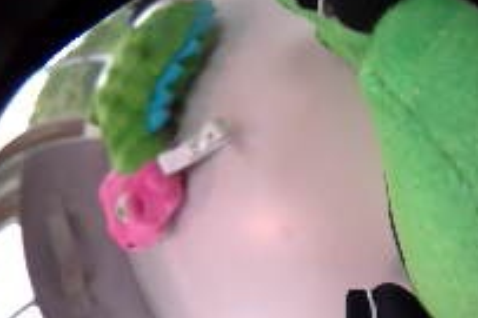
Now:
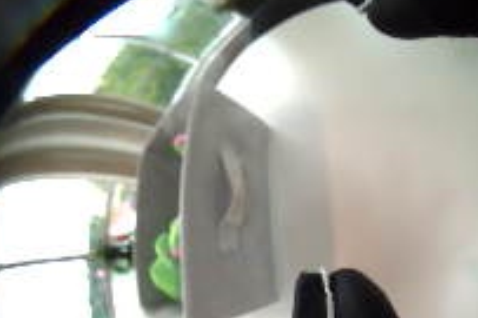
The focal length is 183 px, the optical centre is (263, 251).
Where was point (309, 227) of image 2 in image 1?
[152, 263]
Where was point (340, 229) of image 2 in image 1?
[173, 267]
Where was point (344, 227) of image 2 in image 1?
[175, 265]
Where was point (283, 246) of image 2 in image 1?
[146, 282]
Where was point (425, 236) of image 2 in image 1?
[261, 282]
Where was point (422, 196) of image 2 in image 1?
[246, 213]
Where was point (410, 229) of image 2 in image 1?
[239, 270]
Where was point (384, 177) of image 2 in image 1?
[193, 189]
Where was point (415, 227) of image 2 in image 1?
[245, 267]
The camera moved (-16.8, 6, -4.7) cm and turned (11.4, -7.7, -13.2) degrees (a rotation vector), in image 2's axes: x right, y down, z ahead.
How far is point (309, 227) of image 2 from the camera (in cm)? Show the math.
Match in image 1: (152, 263)
Lens distortion: too large to triangulate
Depth by eye ~ 24.8 cm
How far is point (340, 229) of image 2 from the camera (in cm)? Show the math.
Match in image 1: (173, 267)
Lens distortion: too large to triangulate
Depth by eye ~ 22.1 cm
